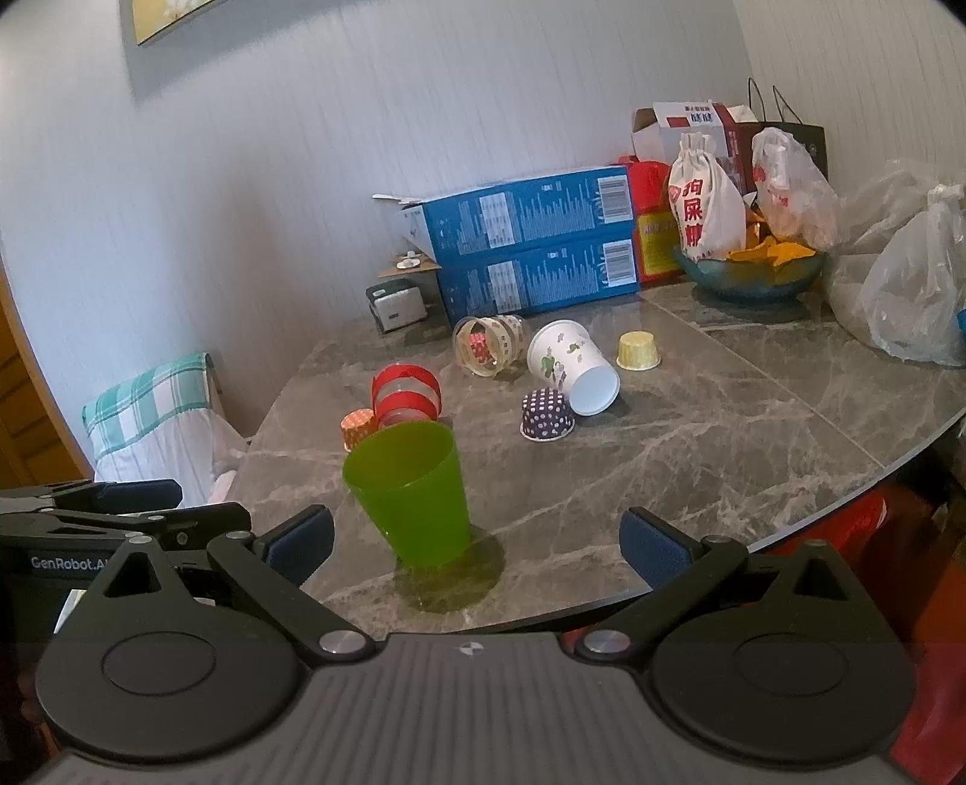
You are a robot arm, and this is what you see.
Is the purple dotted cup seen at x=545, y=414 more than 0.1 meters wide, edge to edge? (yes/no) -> No
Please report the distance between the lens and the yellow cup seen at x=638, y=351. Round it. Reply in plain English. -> The distance between the lens and the yellow cup seen at x=638, y=351 is 0.46 meters.
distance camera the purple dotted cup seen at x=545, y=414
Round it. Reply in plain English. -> By my estimate, the purple dotted cup seen at x=545, y=414 is 0.39 meters from the camera.
